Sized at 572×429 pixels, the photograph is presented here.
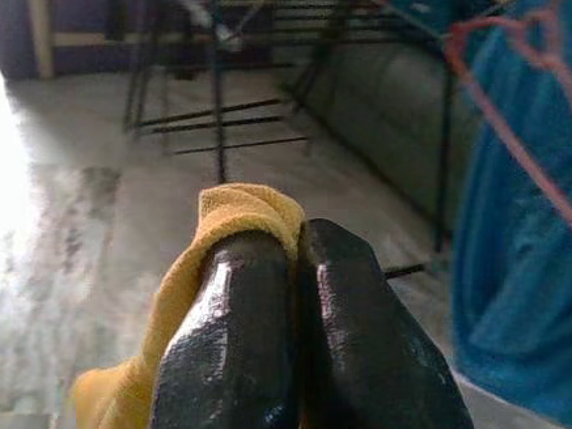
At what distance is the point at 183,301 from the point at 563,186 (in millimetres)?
736

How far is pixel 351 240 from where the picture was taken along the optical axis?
0.081 metres

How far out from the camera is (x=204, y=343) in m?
0.061

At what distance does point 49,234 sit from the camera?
1.138 metres

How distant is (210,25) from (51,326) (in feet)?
1.998

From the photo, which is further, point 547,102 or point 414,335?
point 547,102

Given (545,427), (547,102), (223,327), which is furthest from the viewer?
(545,427)

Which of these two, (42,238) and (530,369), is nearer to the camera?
(530,369)

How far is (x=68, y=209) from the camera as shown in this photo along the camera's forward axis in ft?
3.989

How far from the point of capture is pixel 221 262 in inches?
2.93

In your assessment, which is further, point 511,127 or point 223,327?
point 511,127

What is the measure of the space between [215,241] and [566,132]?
0.738 meters

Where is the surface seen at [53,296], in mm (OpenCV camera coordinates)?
(-455, 160, 1009)

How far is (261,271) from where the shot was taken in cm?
7.2

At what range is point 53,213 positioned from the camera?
1.194 metres

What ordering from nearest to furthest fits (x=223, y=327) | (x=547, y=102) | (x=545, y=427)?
(x=223, y=327), (x=547, y=102), (x=545, y=427)

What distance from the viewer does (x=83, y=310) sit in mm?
993

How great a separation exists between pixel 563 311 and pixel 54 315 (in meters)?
0.839

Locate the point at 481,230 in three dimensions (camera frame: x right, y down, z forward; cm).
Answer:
(30.6, 2.6, 86.4)

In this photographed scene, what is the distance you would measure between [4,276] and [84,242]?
17.7cm

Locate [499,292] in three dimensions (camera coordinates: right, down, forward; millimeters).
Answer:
(307, 113, 793)

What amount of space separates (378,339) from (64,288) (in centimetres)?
107.4

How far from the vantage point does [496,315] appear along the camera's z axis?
79.8 centimetres
